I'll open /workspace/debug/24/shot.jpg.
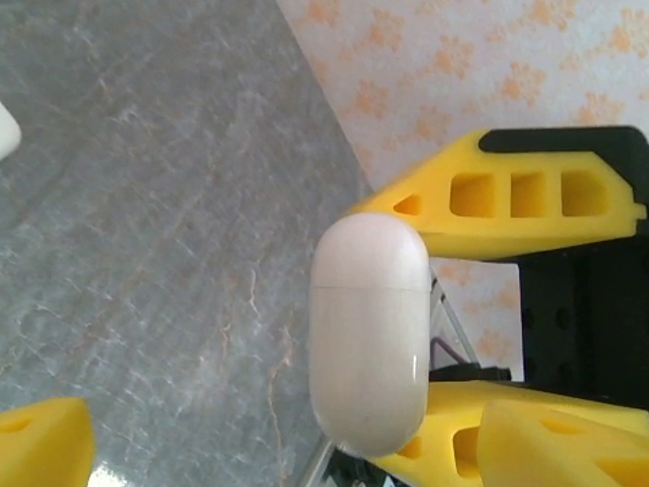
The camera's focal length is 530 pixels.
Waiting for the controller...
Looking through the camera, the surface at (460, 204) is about 13.1 centimetres away.
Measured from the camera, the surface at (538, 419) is 8.6 centimetres away.
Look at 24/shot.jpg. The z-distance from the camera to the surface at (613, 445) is 7.9 centimetres.
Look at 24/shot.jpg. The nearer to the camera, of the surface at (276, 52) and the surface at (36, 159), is the surface at (36, 159).
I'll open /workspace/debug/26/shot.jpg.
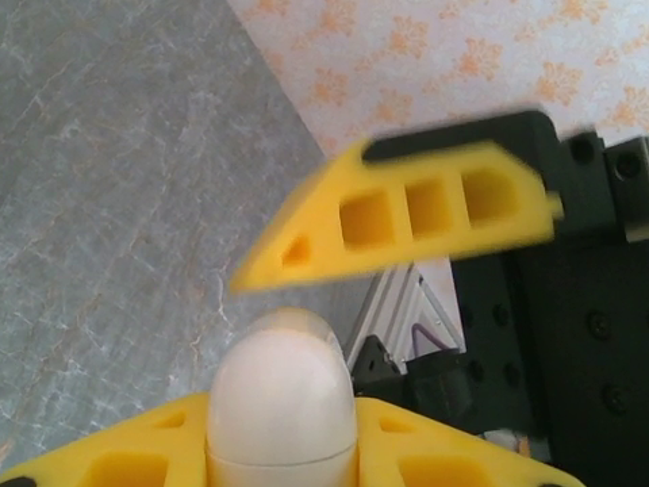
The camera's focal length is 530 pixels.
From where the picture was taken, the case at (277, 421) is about 7.2 centimetres away.
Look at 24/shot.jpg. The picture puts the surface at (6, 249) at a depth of 29.9 centimetres.
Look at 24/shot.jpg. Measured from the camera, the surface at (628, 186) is 12.5 centimetres away.
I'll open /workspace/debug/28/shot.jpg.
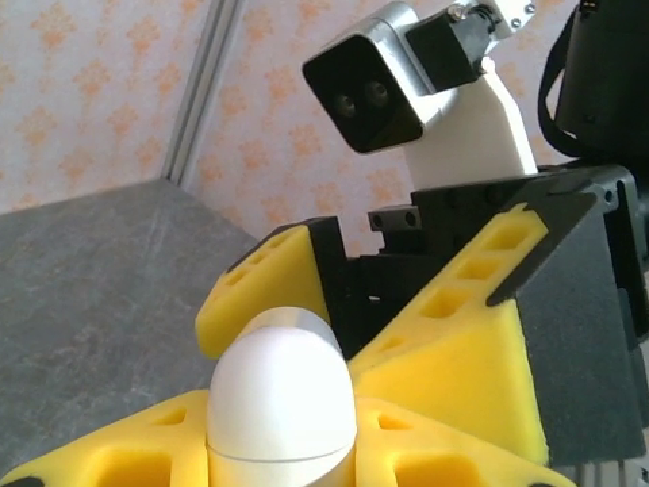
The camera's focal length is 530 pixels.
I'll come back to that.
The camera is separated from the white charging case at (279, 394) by 7.0 centimetres.
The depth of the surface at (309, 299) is 21.3 centimetres.
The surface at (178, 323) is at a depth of 58.0 centimetres.
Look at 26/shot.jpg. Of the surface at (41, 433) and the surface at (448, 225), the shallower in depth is the surface at (448, 225).
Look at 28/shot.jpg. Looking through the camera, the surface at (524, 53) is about 64.9 centimetres away.
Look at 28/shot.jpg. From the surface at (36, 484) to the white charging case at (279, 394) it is 3.3 centimetres.
